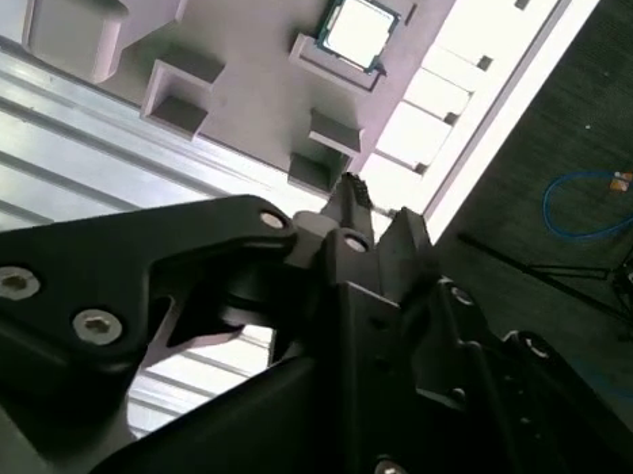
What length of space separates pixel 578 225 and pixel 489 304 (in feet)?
1.025

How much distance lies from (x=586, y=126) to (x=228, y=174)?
1.108 m

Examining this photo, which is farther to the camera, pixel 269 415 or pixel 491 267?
pixel 491 267

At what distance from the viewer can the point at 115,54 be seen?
0.208 metres

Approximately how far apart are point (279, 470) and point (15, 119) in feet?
1.238

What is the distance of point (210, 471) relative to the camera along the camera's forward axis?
2.49 inches

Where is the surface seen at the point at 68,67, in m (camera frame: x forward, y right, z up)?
(0.203, -0.092, 0.063)

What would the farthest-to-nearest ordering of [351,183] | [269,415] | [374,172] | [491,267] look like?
[491,267], [374,172], [351,183], [269,415]

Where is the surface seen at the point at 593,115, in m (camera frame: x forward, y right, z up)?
(1.213, 0.635, 0.279)

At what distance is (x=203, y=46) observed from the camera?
333 millimetres

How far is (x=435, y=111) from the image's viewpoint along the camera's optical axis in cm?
35.6

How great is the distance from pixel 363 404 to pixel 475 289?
1453mm

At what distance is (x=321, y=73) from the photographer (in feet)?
1.069

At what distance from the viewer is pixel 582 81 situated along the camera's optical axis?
117.5cm

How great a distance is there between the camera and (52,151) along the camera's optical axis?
14.95 inches

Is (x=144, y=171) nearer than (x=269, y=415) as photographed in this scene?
No

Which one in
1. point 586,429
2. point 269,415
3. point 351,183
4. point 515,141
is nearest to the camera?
point 269,415

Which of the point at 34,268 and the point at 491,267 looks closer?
the point at 34,268

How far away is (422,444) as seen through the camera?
73mm

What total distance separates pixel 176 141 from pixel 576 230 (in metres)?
1.260

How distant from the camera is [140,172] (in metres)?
0.386

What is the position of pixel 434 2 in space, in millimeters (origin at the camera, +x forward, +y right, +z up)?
(314, 69, 137)

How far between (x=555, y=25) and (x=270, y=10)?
17.2cm
